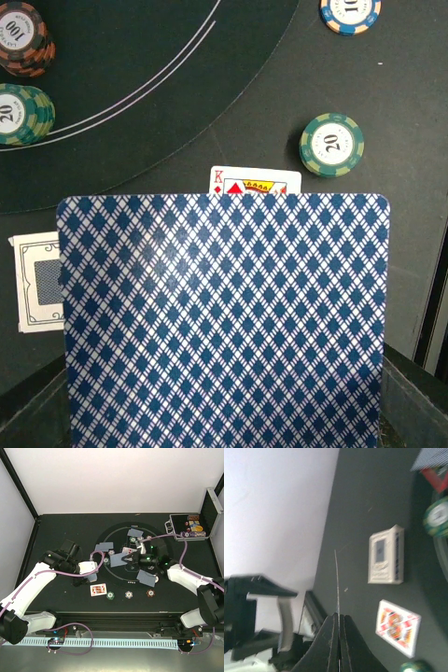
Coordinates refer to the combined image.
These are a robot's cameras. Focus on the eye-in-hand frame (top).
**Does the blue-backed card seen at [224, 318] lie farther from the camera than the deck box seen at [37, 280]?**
No.

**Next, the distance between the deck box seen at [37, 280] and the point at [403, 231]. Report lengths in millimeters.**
245

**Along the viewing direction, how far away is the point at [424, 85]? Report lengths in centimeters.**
24.6

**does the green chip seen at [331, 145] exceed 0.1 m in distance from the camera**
Yes.

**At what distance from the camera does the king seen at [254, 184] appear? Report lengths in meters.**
0.250

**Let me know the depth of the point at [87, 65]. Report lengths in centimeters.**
25.7

